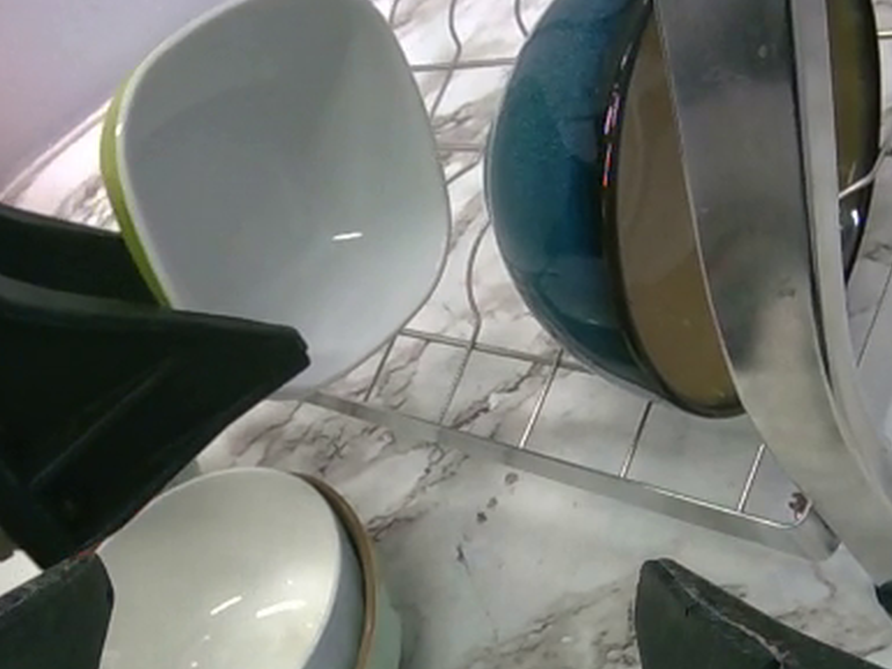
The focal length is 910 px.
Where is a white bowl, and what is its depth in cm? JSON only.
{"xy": [267, 146], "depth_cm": 25.5}
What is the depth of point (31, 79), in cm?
71.8
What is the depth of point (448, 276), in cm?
41.7
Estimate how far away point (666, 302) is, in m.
0.20
